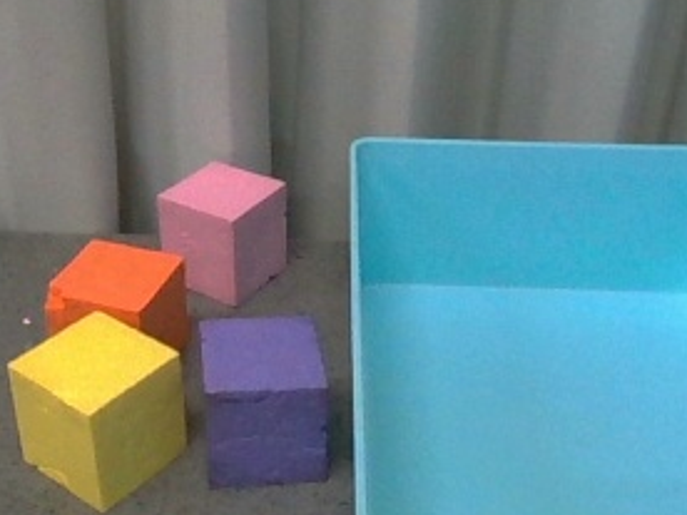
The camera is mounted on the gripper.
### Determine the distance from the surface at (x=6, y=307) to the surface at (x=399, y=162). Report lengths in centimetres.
27 cm.

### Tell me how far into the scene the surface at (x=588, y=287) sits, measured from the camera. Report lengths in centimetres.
66 cm.

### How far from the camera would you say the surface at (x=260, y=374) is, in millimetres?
468 mm.

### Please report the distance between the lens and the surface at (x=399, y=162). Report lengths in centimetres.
62 cm.

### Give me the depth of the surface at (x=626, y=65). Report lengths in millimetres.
660 mm.

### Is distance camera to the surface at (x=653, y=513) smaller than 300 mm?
No.

